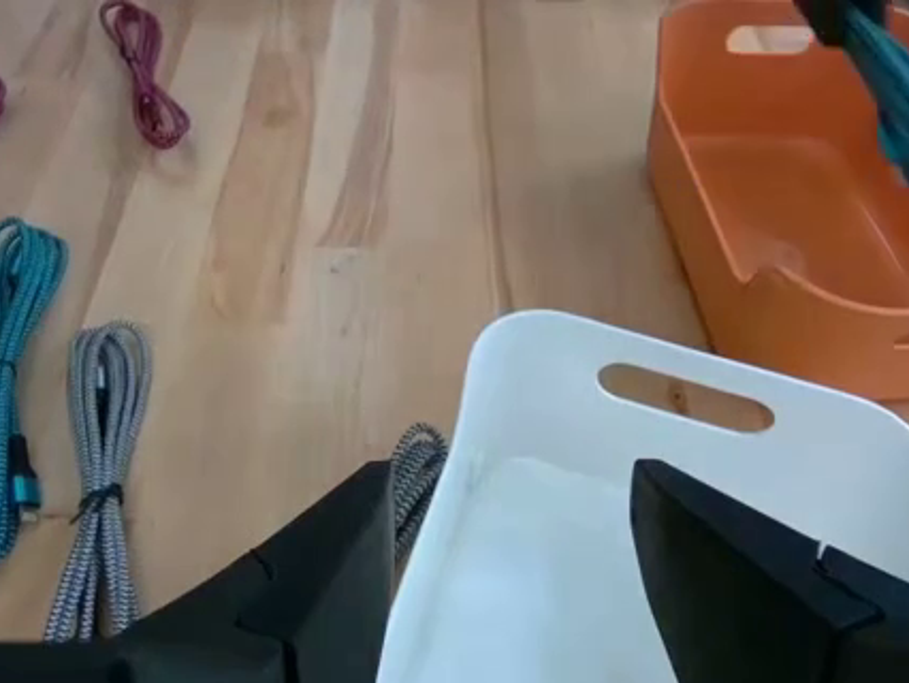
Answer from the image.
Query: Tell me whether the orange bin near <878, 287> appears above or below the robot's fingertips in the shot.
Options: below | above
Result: above
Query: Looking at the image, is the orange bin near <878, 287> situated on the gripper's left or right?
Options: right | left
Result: right
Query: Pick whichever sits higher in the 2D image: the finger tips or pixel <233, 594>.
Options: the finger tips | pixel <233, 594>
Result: the finger tips
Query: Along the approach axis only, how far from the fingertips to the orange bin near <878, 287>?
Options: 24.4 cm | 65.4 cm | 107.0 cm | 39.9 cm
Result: 24.4 cm
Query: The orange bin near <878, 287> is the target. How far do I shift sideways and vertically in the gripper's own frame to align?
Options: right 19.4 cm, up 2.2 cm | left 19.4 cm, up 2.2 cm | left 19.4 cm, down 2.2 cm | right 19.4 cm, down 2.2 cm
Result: right 19.4 cm, down 2.2 cm
